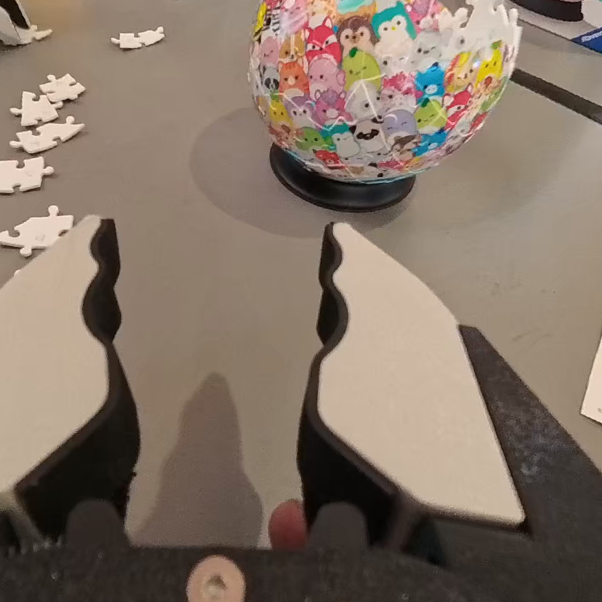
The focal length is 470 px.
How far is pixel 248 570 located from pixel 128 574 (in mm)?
13

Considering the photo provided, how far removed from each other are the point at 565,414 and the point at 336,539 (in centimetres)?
19.7

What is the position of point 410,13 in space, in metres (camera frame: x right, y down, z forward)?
(0.041, -0.114, 0.187)

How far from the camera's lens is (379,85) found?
0.197 m

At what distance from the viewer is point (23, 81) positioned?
305 mm

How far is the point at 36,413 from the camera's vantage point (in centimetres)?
6.7

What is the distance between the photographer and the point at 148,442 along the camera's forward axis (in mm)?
183

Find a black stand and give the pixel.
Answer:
(342, 186)

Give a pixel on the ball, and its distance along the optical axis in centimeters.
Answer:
(381, 72), 19.5 centimeters

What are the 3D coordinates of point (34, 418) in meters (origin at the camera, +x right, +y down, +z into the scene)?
(-0.040, 0.018, 0.066)

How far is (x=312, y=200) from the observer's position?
0.901 feet

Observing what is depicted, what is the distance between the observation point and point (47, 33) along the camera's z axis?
344 mm

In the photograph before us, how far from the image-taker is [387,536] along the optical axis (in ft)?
0.236

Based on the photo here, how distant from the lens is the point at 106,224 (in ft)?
0.369
